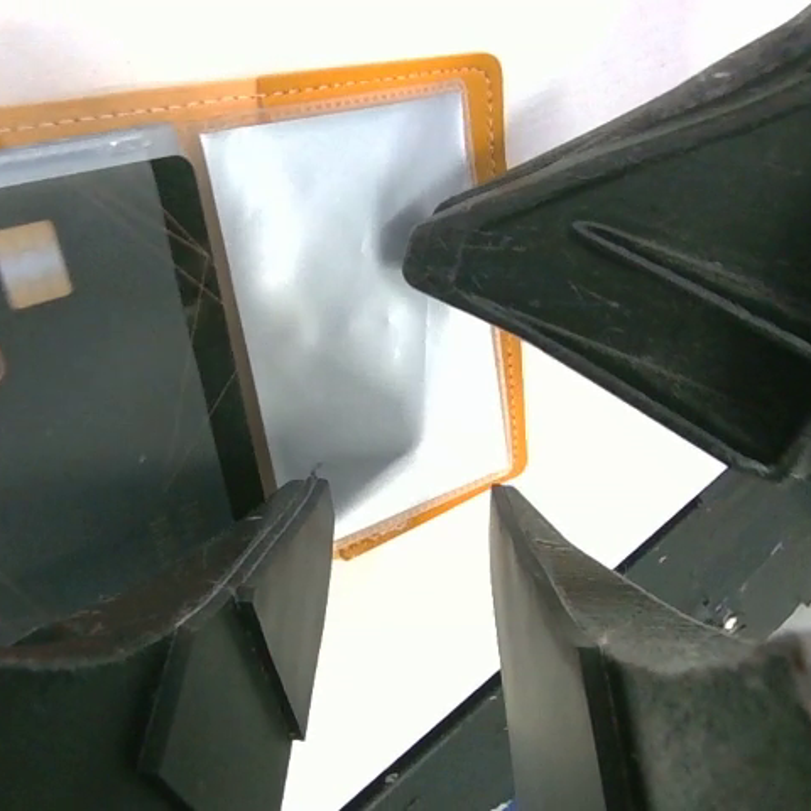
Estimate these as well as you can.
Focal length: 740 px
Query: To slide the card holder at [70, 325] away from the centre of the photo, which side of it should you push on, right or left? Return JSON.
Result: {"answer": "right"}
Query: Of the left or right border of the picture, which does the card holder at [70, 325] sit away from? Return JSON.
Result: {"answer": "right"}
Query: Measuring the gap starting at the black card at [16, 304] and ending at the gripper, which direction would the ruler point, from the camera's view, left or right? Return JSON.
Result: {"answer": "right"}
